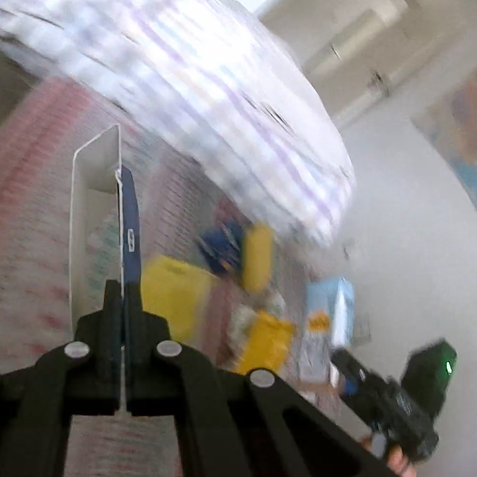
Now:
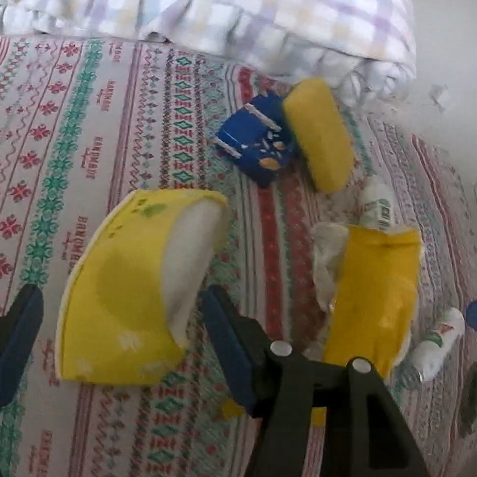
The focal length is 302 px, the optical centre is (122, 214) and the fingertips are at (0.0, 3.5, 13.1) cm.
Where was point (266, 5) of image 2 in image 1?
[264, 172]
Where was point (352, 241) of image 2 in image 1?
[258, 319]
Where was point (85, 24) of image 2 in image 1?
[151, 121]
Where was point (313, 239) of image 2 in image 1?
[233, 313]
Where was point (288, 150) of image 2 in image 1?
[237, 261]
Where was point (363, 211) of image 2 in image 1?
[264, 307]
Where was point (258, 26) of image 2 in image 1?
[252, 183]
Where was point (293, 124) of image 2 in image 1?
[245, 248]
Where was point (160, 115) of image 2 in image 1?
[176, 211]
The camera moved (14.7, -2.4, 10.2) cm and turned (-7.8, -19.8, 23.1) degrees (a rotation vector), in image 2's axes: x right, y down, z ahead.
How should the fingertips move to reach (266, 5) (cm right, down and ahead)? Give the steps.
In image 1: (264, 172)
Lens distortion: too large to triangulate
Depth ≈ 19.7 cm
Right of the camera ≈ 12.9 cm
Down from the camera ≈ -18.7 cm
From the fingertips = (right, down, depth) - fingertips = (12.9, -18.7, 19.7) - (0.0, 3.5, 13.1) = (12.9, -22.2, 6.6) cm
Would the fingertips close on that exact spot? no
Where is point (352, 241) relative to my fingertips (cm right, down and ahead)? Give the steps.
In image 1: (258, 319)
Lens distortion: large, but it has little effect on this depth
Without the rotation = (258, 319) rotated by (7.8, 19.8, -23.1) degrees = (438, 198)
Parallax in x = 438 - 352 = 86 px
Pixels from centre = 438 - 122 = 316 px
Depth = (focal length · move right - pixels from centre · move ahead) / parallax = (302 · 14.7 - 316 · 10.2) / 86 = (4439.4 - 3223.2) / 86 = 1216.2 / 86 = 14.1 cm
Right of the camera ≈ 13.7 cm
Down from the camera ≈ 1.6 cm
From the fingertips = (right, down, depth) - fingertips = (13.7, 1.6, 14.1) - (0.0, 3.5, 13.1) = (13.7, -1.9, 1.0) cm
Would the fingertips close on that exact spot? no
